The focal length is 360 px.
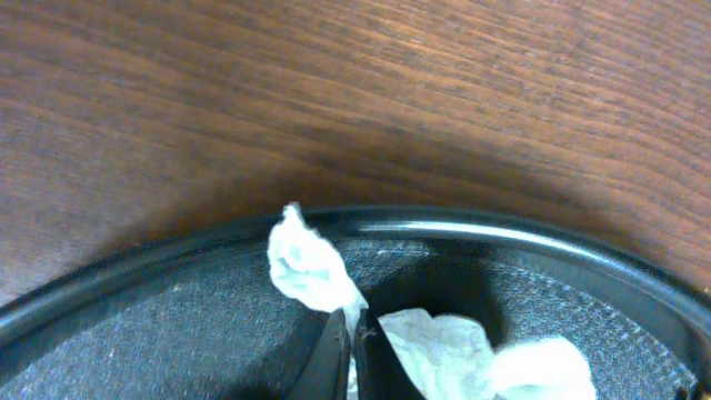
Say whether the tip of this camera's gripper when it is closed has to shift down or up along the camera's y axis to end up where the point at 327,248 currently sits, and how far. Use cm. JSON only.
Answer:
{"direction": "up", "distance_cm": 2.1}

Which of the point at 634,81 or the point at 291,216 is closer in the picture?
the point at 291,216

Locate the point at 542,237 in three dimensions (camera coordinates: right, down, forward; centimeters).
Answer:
(5.4, 1.0, 10.3)

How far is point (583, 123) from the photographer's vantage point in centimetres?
12.1

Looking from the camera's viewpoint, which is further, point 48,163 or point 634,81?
point 634,81

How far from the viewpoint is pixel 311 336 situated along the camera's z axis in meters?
0.112

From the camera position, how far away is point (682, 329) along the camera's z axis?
0.122m

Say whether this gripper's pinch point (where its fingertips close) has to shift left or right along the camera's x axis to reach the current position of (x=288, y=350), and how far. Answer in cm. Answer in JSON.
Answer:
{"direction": "left", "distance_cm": 2.0}

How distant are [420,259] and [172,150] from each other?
8.1 cm

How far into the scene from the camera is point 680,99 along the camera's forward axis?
0.125 metres

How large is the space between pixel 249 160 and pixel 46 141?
0.056 meters

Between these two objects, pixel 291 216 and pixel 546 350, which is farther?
pixel 546 350

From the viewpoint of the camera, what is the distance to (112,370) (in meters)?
0.105

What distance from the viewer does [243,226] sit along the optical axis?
100mm

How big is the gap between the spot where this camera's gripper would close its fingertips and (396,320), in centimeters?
2.2

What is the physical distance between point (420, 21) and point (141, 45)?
0.269 feet

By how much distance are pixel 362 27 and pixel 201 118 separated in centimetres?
5.5

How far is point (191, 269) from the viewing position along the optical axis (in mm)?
103

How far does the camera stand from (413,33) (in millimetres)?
111

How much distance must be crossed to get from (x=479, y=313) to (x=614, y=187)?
0.066 m

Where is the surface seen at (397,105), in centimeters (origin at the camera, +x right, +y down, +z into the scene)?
(1.3, -3.0, 11.3)

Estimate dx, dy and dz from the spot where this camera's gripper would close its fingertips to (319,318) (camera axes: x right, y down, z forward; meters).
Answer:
(-0.011, 0.003, 0.016)

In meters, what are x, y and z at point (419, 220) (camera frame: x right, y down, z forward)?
(0.018, 0.006, 0.101)

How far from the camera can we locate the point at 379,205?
0.374 ft

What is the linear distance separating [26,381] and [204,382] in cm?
4.8
